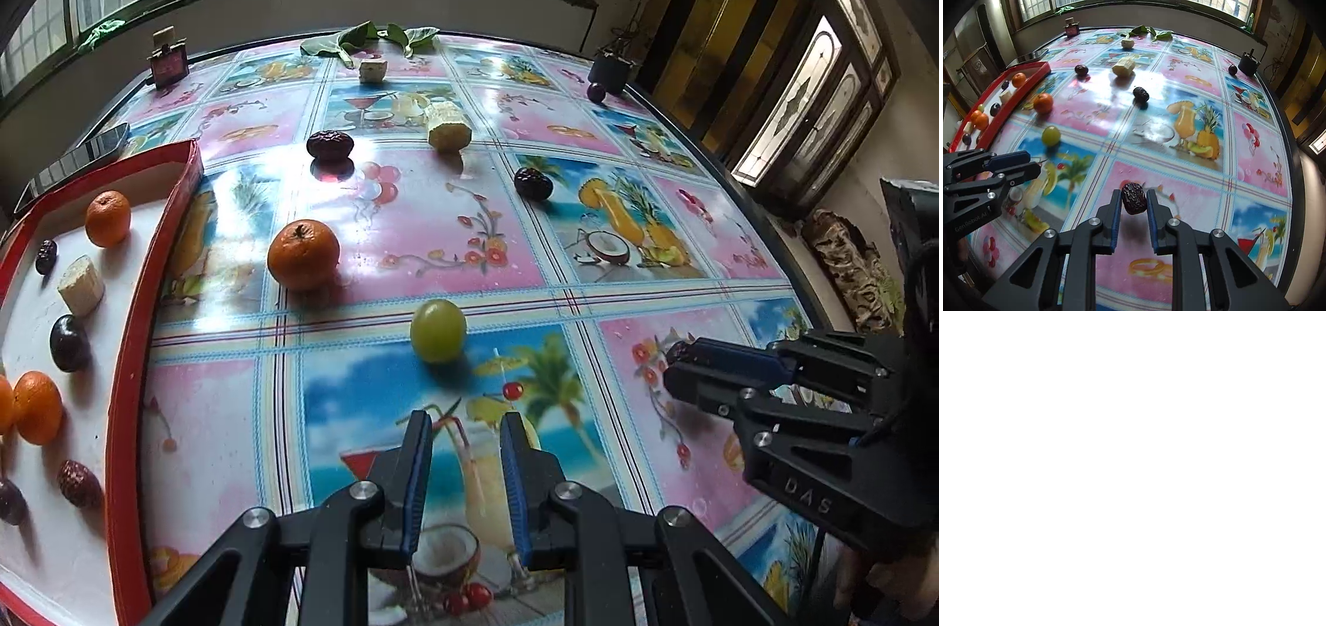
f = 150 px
need distance pixel <1038, 167> to the wrinkled dark red date at <1133, 201>
Round it. Answer in a sentence.
Taking depth into account, pixel <1038, 167> and the wrinkled dark red date at <1133, 201> are 4 inches apart.
What depth would a depth sensor at the camera report for the wrinkled dark red date at <1133, 201>? Round it. Answer in a sentence.
From the viewpoint of this photo, the wrinkled dark red date at <1133, 201> is 4 inches away.
Seen from the camera, which is farther off, pixel <1156, 173> or pixel <1142, 113>? Answer in a sentence.
Looking at pixel <1156, 173> and pixel <1142, 113>, the one further back is pixel <1142, 113>.
How far do you reckon pixel <1050, 50> is from pixel <1142, 113>? Round it. Answer in a sentence.
The distance from pixel <1050, 50> to pixel <1142, 113> is 18 inches.
How far from the camera would you say pixel <1155, 97> is? Round it. Answer in a sentence.
The distance from the camera to pixel <1155, 97> is 8 inches.
